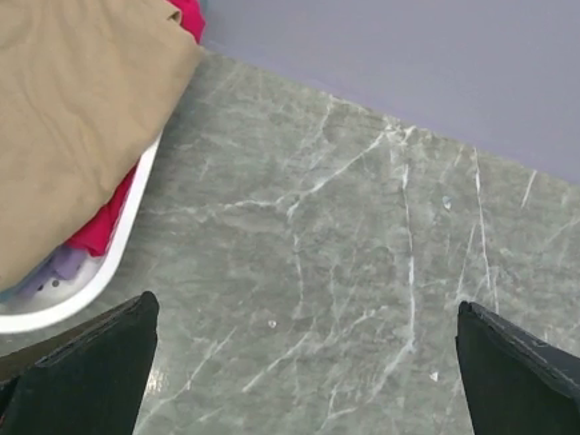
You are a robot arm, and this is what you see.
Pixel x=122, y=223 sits 39.6 cm from the camera.
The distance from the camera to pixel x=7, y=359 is 10.0 cm.
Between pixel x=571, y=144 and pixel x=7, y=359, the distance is 65.3 cm.
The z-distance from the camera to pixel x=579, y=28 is 46.9 cm.
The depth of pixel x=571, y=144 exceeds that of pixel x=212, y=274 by 12.0 cm.
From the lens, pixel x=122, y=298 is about 46.0 cm away.
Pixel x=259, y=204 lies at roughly 52.9 cm from the camera.
